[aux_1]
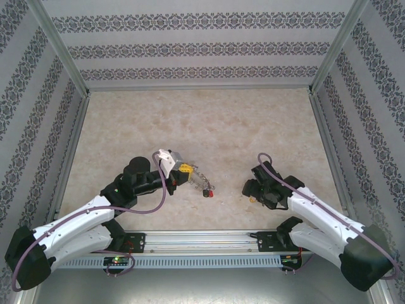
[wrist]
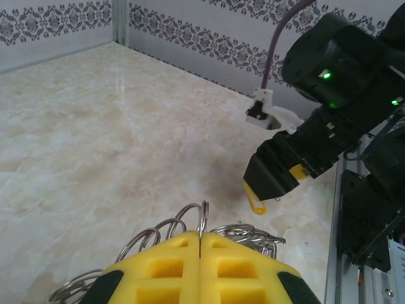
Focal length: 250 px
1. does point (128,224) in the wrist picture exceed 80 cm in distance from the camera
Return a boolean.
False
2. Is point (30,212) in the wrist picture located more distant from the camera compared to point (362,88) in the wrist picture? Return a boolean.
True
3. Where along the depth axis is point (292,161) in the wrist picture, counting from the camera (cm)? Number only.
28.2
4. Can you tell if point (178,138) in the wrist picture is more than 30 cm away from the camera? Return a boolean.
True
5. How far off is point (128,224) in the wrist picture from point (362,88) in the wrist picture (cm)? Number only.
30.2
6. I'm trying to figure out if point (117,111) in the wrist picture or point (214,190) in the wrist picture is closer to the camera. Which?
point (214,190) in the wrist picture
